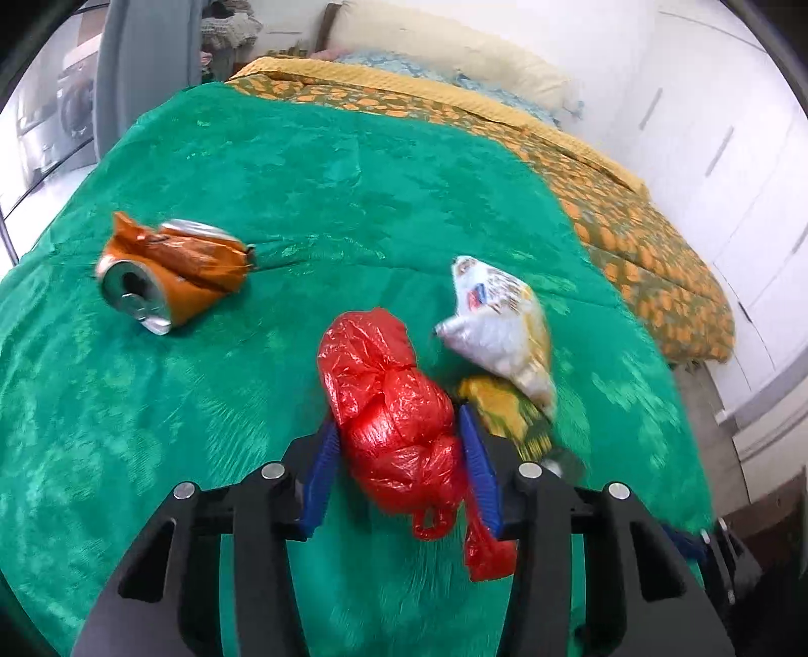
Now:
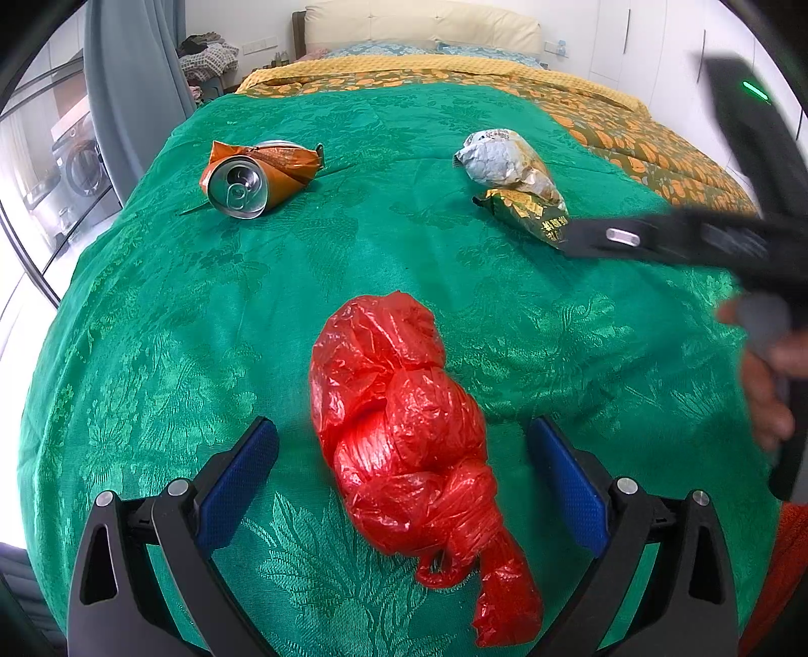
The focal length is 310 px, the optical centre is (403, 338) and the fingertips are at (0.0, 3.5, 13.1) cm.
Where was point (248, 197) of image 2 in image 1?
[149, 311]
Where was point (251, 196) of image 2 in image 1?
[152, 310]
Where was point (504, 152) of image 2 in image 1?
[507, 338]
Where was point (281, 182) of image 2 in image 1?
[189, 296]
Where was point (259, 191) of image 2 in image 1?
[160, 308]
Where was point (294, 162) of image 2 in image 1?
[212, 267]
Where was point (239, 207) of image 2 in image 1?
[140, 318]
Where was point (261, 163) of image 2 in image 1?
[160, 274]
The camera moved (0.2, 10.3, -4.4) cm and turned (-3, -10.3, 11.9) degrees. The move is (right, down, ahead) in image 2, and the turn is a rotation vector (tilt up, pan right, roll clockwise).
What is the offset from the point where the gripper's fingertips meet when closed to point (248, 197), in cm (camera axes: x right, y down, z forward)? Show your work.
Same point in image 1: (149, 311)
Lens distortion: too large to triangulate
Depth ≈ 18.2 cm
Right of the camera ≈ -10.9 cm
Down from the camera ≈ -9.9 cm
Offset = (right, down, depth) - fingertips = (-10.9, -9.9, 18.2) - (0.0, 3.5, 13.1) = (-10.9, -13.4, 5.1) cm
Between the fingers? no
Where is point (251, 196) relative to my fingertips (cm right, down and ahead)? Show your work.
Same point in image 1: (152, 310)
Lens distortion: too large to triangulate
Depth ≈ 18.1 cm
Right of the camera ≈ -10.6 cm
Down from the camera ≈ -9.9 cm
Offset = (right, down, depth) - fingertips = (-10.6, -9.9, 18.1) - (0.0, 3.5, 13.1) = (-10.6, -13.4, 5.0) cm
Between the fingers? no
